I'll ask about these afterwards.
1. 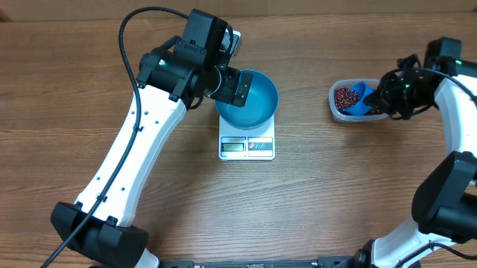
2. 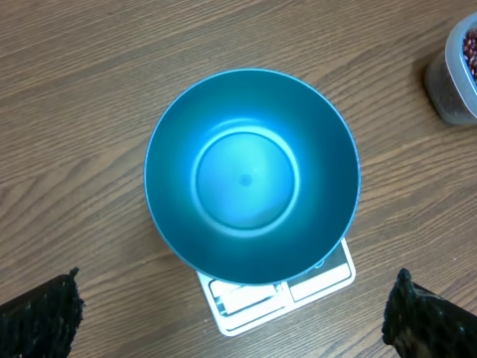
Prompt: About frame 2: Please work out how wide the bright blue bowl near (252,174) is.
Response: about 16.5cm

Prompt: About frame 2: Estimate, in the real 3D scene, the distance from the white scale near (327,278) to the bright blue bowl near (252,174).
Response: about 13.4cm

